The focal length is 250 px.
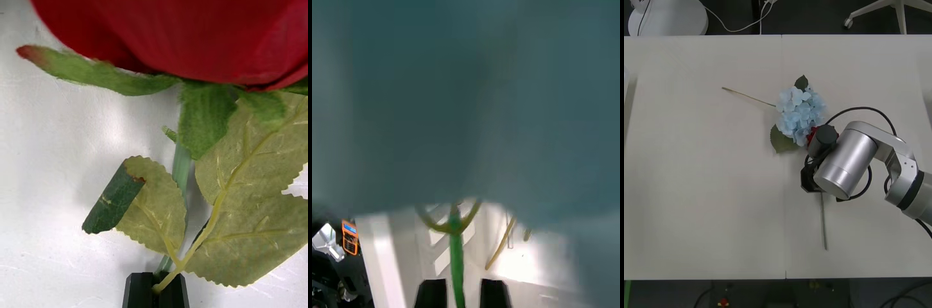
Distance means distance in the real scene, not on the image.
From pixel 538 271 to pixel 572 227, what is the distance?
5.5 cm

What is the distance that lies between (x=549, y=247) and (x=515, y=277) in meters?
0.049

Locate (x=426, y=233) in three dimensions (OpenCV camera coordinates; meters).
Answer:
(-0.026, 0.054, 0.167)

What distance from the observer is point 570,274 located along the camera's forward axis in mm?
207

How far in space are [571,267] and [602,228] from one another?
45mm

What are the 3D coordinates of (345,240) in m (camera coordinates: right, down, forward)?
(-0.600, 0.429, 1.224)

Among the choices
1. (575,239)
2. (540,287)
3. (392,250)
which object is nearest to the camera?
(392,250)

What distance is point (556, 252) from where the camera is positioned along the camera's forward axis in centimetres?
20.7

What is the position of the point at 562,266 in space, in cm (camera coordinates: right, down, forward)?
(8.1, 9.5, 20.9)

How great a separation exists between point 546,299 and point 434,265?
0.354 feet

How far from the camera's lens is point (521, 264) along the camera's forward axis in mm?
226

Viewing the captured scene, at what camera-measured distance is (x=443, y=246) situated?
18.0 centimetres

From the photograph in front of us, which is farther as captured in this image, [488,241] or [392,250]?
[488,241]

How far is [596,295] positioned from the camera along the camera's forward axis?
20.2cm

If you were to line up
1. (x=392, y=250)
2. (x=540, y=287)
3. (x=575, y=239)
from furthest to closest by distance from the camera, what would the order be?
(x=540, y=287) → (x=575, y=239) → (x=392, y=250)

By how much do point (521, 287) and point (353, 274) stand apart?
134.2 centimetres

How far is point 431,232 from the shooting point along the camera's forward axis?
0.177 m

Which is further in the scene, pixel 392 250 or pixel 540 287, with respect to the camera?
pixel 540 287

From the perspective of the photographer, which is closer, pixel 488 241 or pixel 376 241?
pixel 376 241

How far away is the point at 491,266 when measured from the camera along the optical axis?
0.240m

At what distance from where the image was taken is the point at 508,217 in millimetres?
218

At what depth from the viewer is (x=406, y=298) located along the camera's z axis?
0.147 metres
